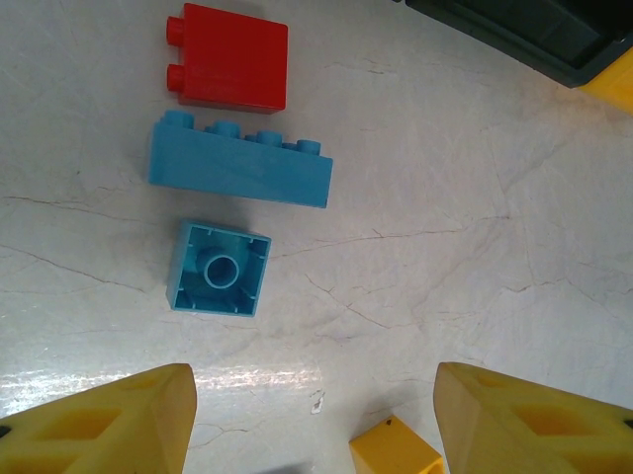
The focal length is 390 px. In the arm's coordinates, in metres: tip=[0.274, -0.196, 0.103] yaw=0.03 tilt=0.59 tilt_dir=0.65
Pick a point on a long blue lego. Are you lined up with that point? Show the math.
Long blue lego: at (258, 167)
Where the gripper would land: (234, 313)
Gap right in the picture ≈ 0.007 m
Gap up in the picture ≈ 0.054 m
Picture right, in the arm's axes = (cos(yaw), sin(yaw)) = (cos(0.03), sin(0.03)) = (1.000, 0.030)
Picture up, in the arm's axes = (-sin(yaw), cos(yaw)) = (-0.030, 1.000)
Move = gap right × picture right + gap up × picture up = 0.007 × (1.000, 0.030) + 0.054 × (-0.030, 1.000) = (0.005, 0.054) m
Goal = tip + move = (0.274, -0.196) + (0.005, 0.054) = (0.279, -0.142) m
Distance to move = √(0.005² + 0.054²) = 0.054 m
Lined up (within 0.02 m)? 0.054 ≥ 0.02, so no
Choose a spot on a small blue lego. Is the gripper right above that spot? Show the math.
Small blue lego: at (219, 262)
Where the gripper would land: (234, 313)
Gap right in the picture ≈ -0.002 m
Gap up in the picture ≈ 0.019 m
Picture right, in the arm's axes = (cos(yaw), sin(yaw)) = (cos(0.03), sin(0.03)) = (1.000, 0.030)
Picture up, in the arm's axes = (-sin(yaw), cos(yaw)) = (-0.030, 1.000)
Move = gap right × picture right + gap up × picture up = -0.002 × (1.000, 0.030) + 0.019 × (-0.030, 1.000) = (-0.003, 0.019) m
Goal = tip + move = (0.274, -0.196) + (-0.003, 0.019) = (0.271, -0.177) m
Distance to move = √((-0.003)² + 0.019²) = 0.019 m
Lined up (within 0.02 m)? 0.019 < 0.02, so yes
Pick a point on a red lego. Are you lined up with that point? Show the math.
Red lego: at (233, 54)
Where the gripper would land: (234, 313)
Gap right in the picture ≈ 0.004 m
Gap up in the picture ≈ 0.095 m
Picture right, in the arm's axes = (cos(yaw), sin(yaw)) = (cos(0.03), sin(0.03)) = (1.000, 0.030)
Picture up, in the arm's axes = (-sin(yaw), cos(yaw)) = (-0.030, 1.000)
Move = gap right × picture right + gap up × picture up = 0.004 × (1.000, 0.030) + 0.095 × (-0.030, 1.000) = (0.001, 0.095) m
Goal = tip + move = (0.274, -0.196) + (0.001, 0.095) = (0.275, -0.101) m
Distance to move = √(0.001² + 0.095²) = 0.095 m
Lined up (within 0.02 m)? 0.095 ≥ 0.02, so no
